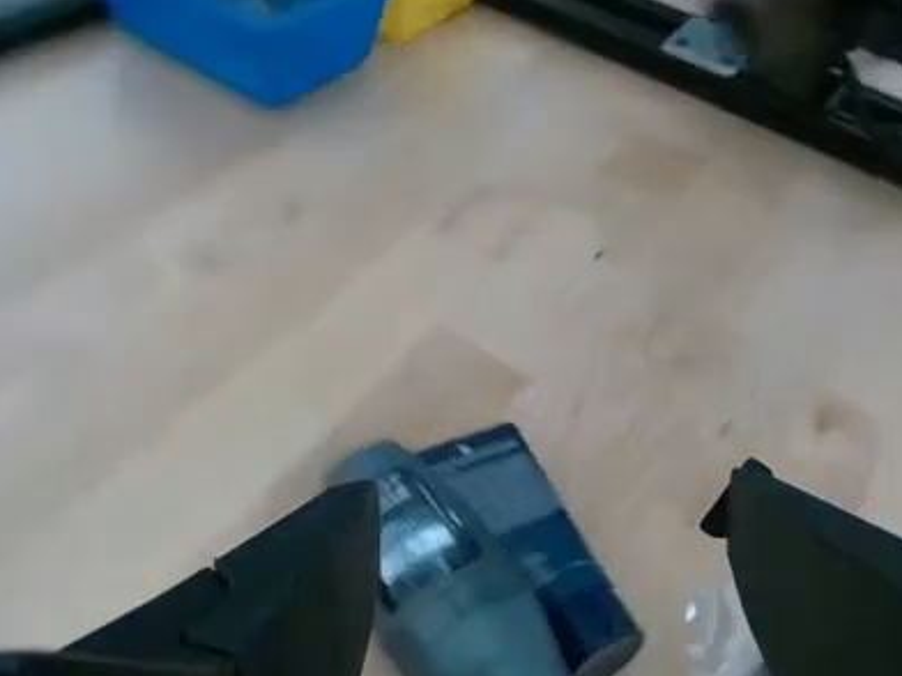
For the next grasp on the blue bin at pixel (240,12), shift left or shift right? left
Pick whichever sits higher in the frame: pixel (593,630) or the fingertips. the fingertips
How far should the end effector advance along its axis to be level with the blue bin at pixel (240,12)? 12.2 inches
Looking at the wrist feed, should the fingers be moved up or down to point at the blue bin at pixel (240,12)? up
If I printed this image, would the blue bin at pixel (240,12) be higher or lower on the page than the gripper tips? higher
